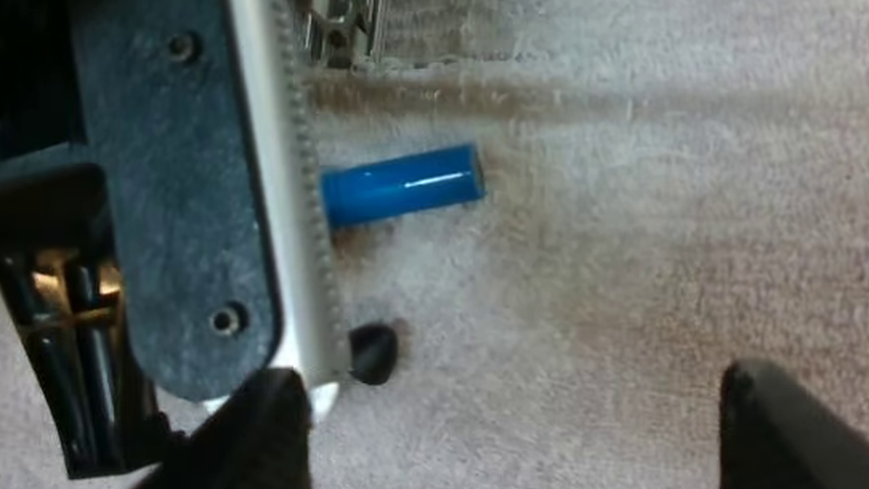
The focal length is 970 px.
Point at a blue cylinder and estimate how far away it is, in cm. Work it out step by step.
Location: (441, 178)
Opposite edges: (398, 159), (408, 213)
Span in pixels = √((408 − 398)² + (213 − 159)²) = 55 px
Physical span ≈ 1.7 cm
Depth = focal length × physical span / span in pixels = 970 × 1.7 / 55 = 30.0 cm
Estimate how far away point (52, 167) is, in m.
0.166
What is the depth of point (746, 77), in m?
0.295
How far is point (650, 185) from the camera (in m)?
0.299
